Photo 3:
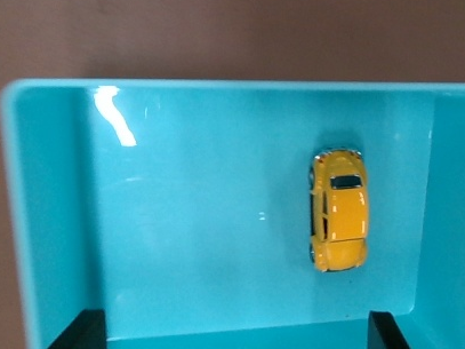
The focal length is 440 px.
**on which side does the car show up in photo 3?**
right

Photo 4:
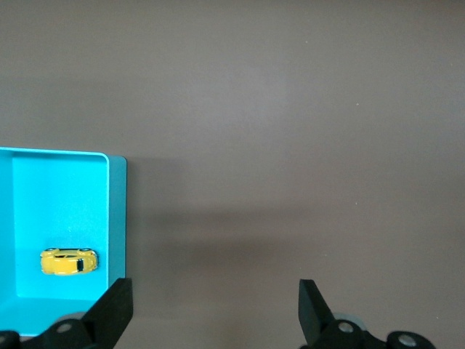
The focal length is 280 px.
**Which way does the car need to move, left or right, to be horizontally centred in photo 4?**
right

